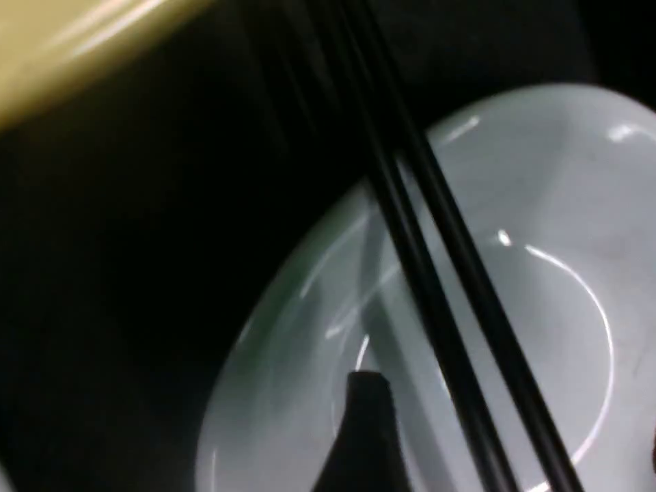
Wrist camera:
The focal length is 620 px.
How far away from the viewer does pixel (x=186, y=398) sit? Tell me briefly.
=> Roughly 14.5 centimetres.
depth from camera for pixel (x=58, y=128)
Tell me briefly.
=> It's about 12.9 centimetres away.
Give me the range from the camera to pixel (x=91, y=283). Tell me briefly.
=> Somewhere near 13.5 centimetres.
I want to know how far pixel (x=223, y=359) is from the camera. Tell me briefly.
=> 14.6 centimetres.
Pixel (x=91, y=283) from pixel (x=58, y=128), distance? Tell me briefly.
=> About 3.4 centimetres.
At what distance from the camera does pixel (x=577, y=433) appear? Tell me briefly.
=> Depth: 16.4 centimetres.
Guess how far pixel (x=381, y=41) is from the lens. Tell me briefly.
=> Its depth is about 13.2 centimetres.
